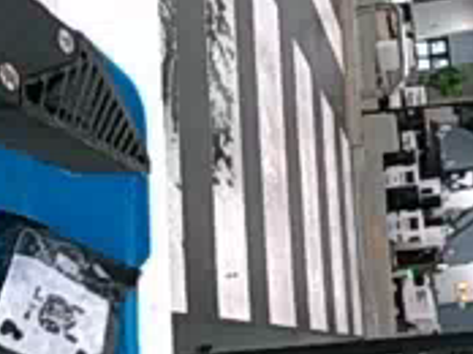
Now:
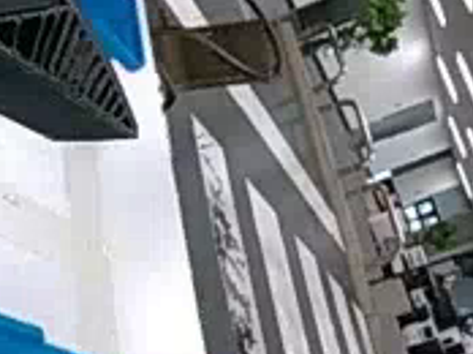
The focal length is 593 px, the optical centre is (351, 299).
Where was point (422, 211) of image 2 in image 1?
[434, 50]
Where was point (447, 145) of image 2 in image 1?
out of view
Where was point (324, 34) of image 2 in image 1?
out of view
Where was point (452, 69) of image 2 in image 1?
out of view
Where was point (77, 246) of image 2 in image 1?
out of view
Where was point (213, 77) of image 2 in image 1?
out of view
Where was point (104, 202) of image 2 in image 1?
out of view
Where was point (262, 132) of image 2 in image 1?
out of view
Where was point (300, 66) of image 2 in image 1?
out of view
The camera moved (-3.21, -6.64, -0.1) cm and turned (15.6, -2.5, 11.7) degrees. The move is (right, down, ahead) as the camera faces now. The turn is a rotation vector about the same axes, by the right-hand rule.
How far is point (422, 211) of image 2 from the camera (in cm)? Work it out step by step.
In image 1: (434, 50)
Lens distortion: small
With the camera's turn undone = (434, 50) rotated by (-15.6, 2.5, -11.7) degrees = (420, 210)
Disparity in x = 420 - 422 = -2 px, too small to triangulate
Estimated depth ≈ 796.8 cm
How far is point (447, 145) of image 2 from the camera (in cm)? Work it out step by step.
In image 1: out of view, so can't triangulate
Estimated depth ≈ 784.6 cm
